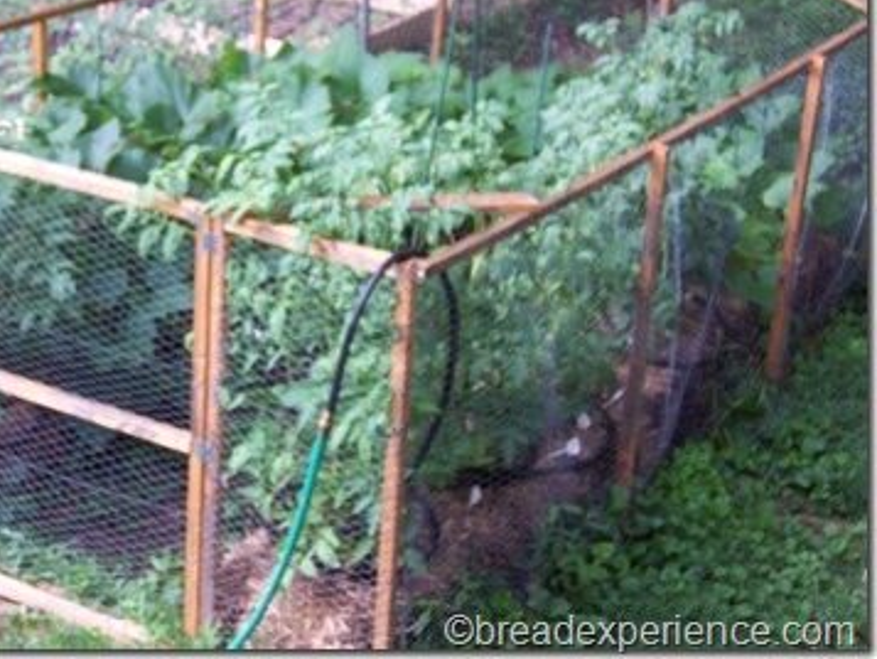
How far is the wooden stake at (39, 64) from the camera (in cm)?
690.6
